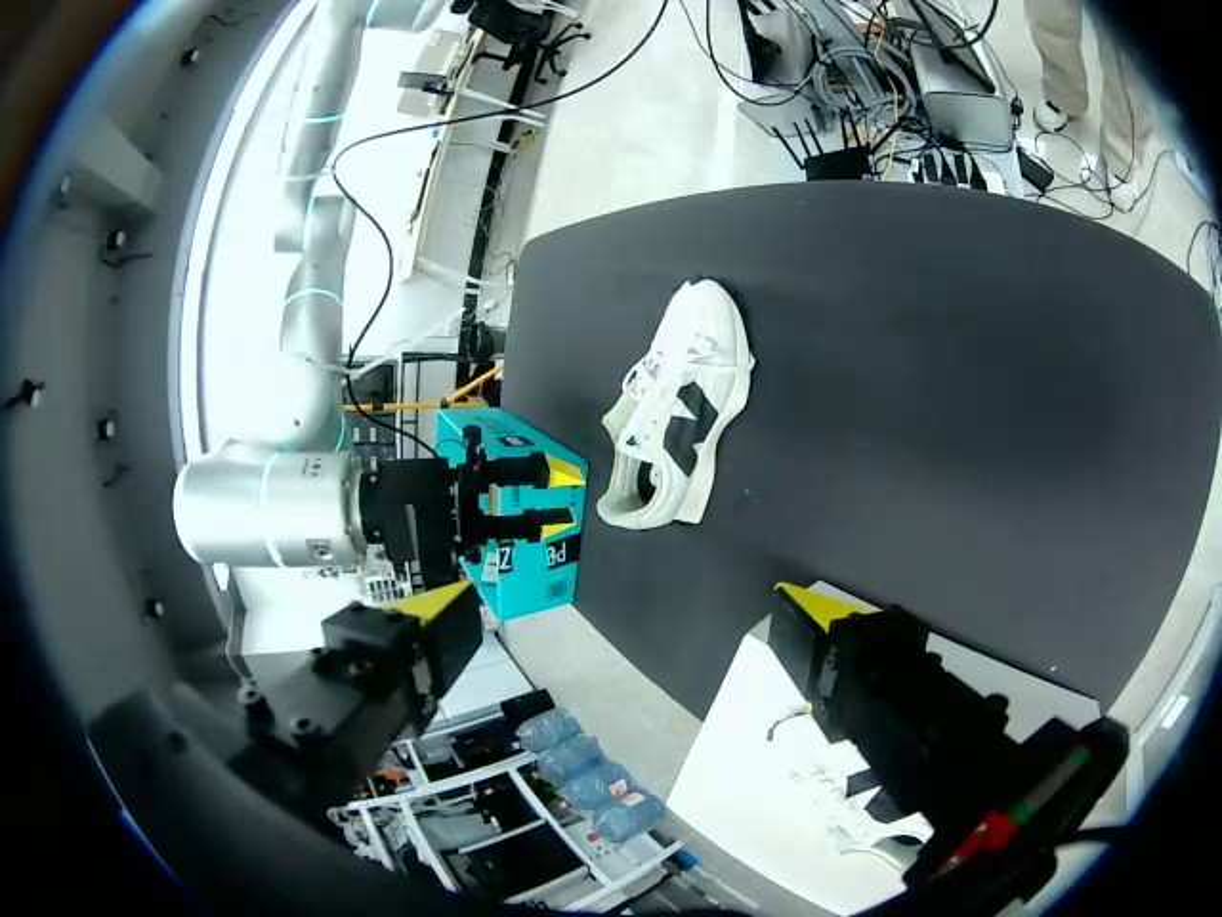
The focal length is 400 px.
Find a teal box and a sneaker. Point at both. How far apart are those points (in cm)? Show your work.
Teal box: at (524, 577), depth ≈ 63.4 cm
Sneaker: at (690, 386), depth ≈ 41.6 cm
Offset in the image plane ≈ 36.5 cm
Depth offset = 63.4 - 41.6 = 21.8 cm
Distance = √(offset in the image plane² + depth offset²) = √(36.5² + 21.8²) = 42.5 cm
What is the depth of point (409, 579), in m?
2.969
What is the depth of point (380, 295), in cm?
256.1
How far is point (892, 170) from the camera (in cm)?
67.2
